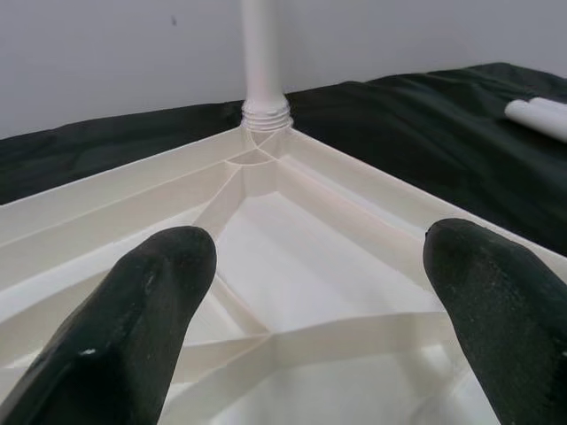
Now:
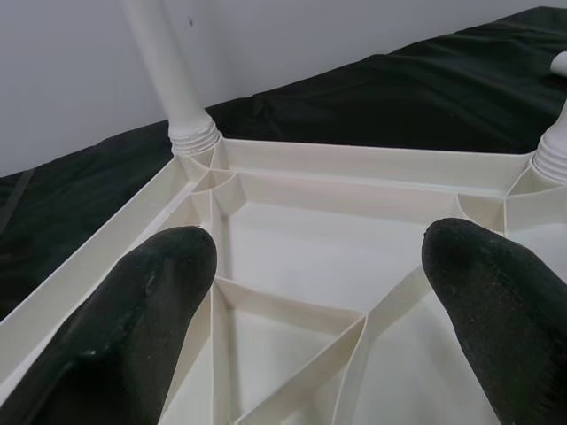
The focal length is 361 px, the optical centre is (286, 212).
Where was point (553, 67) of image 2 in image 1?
[507, 112]
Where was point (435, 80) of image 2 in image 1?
[403, 109]
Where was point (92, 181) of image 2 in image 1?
[48, 161]
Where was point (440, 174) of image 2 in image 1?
[396, 190]
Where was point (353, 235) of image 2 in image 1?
[305, 238]
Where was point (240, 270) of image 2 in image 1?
hidden
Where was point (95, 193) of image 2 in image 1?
[48, 173]
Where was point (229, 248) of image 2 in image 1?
hidden
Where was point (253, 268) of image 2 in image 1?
hidden
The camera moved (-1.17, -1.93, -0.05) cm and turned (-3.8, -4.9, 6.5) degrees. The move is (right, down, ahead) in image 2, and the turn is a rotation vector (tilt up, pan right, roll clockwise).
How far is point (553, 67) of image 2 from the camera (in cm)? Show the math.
Match in image 1: (507, 112)
Lens distortion: small
Without the rotation = (507, 112) rotated by (3.8, 4.9, -6.5) degrees = (542, 50)
Parallax in y = 50 - 67 = -17 px
Pixels from centre = 50 - 212 = -162 px
Depth = (focal length * move down - pixels from centre * move ahead) / parallax = (361 * (-1.93) - (-162) * (-0.05)) / (-17) = (-696.73 - 8.1) / (-17) = -704.83 / (-17) = 41.5 cm
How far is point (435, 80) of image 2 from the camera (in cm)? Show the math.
Match in image 1: (403, 109)
Lens distortion: small
Without the rotation = (403, 109) rotated by (3.8, 4.9, -6.5) degrees = (427, 64)
Parallax in y = 64 - 80 = -16 px
Pixels from centre = 64 - 212 = -148 px
Depth = (focal length * move down - pixels from centre * move ahead) / parallax = (361 * (-1.93) - (-148) * (-0.05)) / (-16) = (-696.73 - 7.4) / (-16) = -704.13 / (-16) = 44.0 cm
